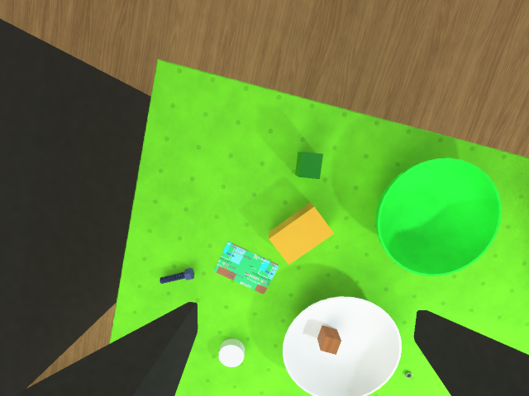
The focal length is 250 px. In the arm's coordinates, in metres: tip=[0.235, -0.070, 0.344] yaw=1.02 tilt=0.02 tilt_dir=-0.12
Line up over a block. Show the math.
Block: pixel (300, 233)
Where the gripper would land: (278, 202)
Gap right in the image ~ 0.030 m
Gap up in the image ~ -0.037 m
Image right, in the arm's axes = (cos(yaw), sin(yaw)) = (cos(1.02), sin(1.02)) = (0.523, 0.852)
Image up, in the arm's axes = (-sin(yaw), cos(yaw)) = (-0.852, 0.523)
Move = gap right * image right + gap up * image up = 0.030 * (0.523, 0.852) + (-0.037) * (-0.852, 0.523) = (0.047, 0.006) m
New position = tip + move = (0.235, -0.070) + (0.047, 0.006) = (0.282, -0.064) m
Distance to move = sqrt(0.047**2 + 0.006**2) = 0.047 m
Lined up before the move (within 0.02 m)? 0.047 >= 0.02, so no
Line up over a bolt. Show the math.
Bolt: pixel (178, 276)
Where the gripper would land: (278, 202)
Gap right in the image ~ -0.147 m
Gap up in the image ~ -0.114 m
Image right, in the arm's axes = (cos(yaw), sin(yaw)) = (cos(1.02), sin(1.02)) = (0.523, 0.852)
Image up, in the arm's axes = (-sin(yaw), cos(yaw)) = (-0.852, 0.523)
Move = gap right * image right + gap up * image up = -0.147 * (0.523, 0.852) + (-0.114) * (-0.852, 0.523) = (0.020, -0.185) m
New position = tip + move = (0.235, -0.070) + (0.020, -0.185) = (0.255, -0.255) m
Distance to move = sqrt(0.020**2 + (-0.185)**2) = 0.186 m
Lined up before the move (within 0.02 m)? 0.186 >= 0.02, so no
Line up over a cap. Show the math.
Cap: pixel (231, 352)
Where the gripper would land: (278, 202)
Gap right in the image ~ -0.066 m
Gap up in the image ~ -0.238 m
Image right, in the arm's axes = (cos(yaw), sin(yaw)) = (cos(1.02), sin(1.02)) = (0.523, 0.852)
Image up, in the arm's axes = (-sin(yaw), cos(yaw)) = (-0.852, 0.523)
Move = gap right * image right + gap up * image up = -0.066 * (0.523, 0.852) + (-0.238) * (-0.852, 0.523) = (0.168, -0.181) m
New position = tip + move = (0.235, -0.070) + (0.168, -0.181) = (0.403, -0.251) m
Distance to move = sqrt(0.168**2 + (-0.181)**2) = 0.247 m
Lined up before the move (within 0.02 m)? 0.247 >= 0.02, so no
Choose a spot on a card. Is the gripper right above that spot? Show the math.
Card: pixel (245, 267)
Where the gripper would land: (278, 202)
Gap right in the image ~ -0.047 m
Gap up in the image ~ -0.102 m
Image right, in the arm's axes = (cos(yaw), sin(yaw)) = (cos(1.02), sin(1.02)) = (0.523, 0.852)
Image up, in the arm's axes = (-sin(yaw), cos(yaw)) = (-0.852, 0.523)
Move = gap right * image right + gap up * image up = -0.047 * (0.523, 0.852) + (-0.102) * (-0.852, 0.523) = (0.062, -0.093) m
New position = tip + move = (0.235, -0.070) + (0.062, -0.093) = (0.297, -0.163) m
Distance to move = sqrt(0.062**2 + (-0.093)**2) = 0.112 m
Lined up (within 0.02 m)? 0.112 >= 0.02, so no
